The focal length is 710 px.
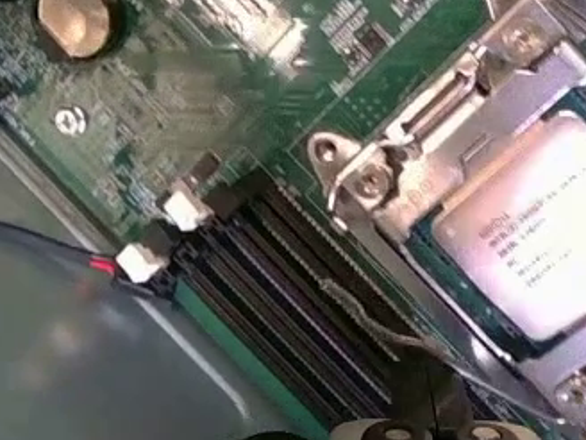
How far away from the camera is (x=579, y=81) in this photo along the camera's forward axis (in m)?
0.139

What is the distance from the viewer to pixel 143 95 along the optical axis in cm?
18.4

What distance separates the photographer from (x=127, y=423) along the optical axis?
0.552 feet

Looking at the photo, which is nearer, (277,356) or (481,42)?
(481,42)

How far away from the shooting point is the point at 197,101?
17.9 centimetres

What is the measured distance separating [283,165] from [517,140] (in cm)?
5.9

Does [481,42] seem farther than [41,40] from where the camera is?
No

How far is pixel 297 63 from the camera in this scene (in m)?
0.167

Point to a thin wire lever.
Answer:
(367, 324)

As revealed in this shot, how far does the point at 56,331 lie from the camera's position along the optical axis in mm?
171

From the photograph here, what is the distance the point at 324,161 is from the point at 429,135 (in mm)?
29

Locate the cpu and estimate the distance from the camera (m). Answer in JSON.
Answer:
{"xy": [561, 226], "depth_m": 0.149}

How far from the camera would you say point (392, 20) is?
0.156 meters

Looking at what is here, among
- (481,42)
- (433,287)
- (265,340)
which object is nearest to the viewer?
(481,42)

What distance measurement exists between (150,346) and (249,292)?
29 mm

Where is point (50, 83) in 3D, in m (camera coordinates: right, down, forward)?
(-0.063, -0.036, 0.192)

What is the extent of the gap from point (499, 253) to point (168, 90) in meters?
0.091

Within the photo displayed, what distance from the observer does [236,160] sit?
181 mm

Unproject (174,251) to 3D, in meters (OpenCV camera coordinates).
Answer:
(-0.029, 0.008, 0.177)
